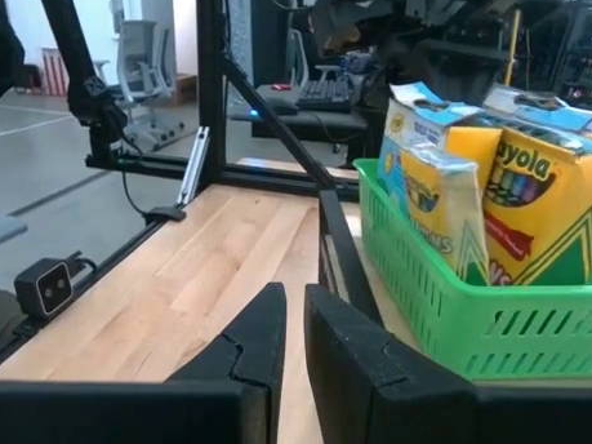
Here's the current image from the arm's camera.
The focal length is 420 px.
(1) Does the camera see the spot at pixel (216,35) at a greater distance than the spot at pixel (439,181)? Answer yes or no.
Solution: yes
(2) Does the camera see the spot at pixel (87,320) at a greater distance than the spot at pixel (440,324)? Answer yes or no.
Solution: yes
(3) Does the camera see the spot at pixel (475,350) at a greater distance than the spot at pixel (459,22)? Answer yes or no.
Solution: no
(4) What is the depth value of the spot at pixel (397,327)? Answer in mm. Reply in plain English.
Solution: 221mm or so.
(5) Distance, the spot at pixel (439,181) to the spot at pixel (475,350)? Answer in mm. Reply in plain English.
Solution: Close to 70mm.
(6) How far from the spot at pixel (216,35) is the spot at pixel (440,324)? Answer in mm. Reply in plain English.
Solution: 642mm or so.
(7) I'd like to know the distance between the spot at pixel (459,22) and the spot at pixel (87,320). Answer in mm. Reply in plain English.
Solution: 414mm or so.
